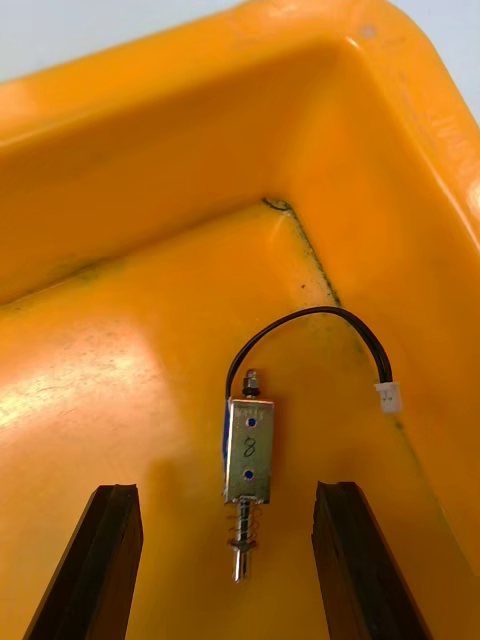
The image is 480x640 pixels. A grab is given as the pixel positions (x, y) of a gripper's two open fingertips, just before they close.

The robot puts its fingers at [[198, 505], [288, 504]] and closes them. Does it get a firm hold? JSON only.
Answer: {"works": true}

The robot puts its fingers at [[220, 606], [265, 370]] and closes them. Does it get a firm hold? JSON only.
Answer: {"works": false, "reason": "blocked"}

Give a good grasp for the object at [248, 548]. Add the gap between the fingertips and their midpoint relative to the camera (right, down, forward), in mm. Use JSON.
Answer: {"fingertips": [[188, 482], [298, 483]], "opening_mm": 36, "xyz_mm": [4, 56, 128]}

